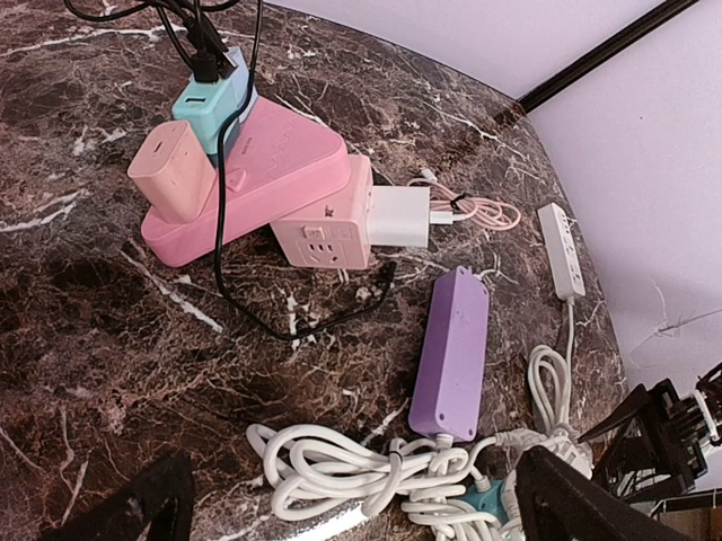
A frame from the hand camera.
Depth-wise, of the spot at (141, 489) and the white charger at (397, 216), the nearer is the spot at (141, 489).
For the spot at (129, 294) versus the spot at (373, 97), closer to the camera is the spot at (129, 294).
The camera is separated from the spot at (269, 485) by 22.1 centimeters.
The z-distance from the camera to the spot at (493, 40) is 58.8 centimeters.
The spot at (412, 470) is at a depth of 24.2 centimeters.
The z-distance from the camera to the spot at (522, 434) is 32.7 centimeters.
